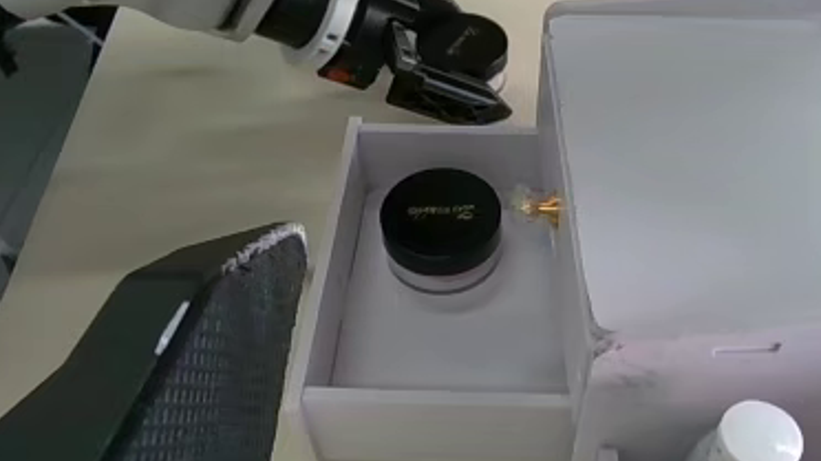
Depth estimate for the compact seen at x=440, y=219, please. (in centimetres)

37.1

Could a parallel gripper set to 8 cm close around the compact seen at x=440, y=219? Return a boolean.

true

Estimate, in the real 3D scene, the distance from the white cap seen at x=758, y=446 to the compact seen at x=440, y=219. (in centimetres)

17.5

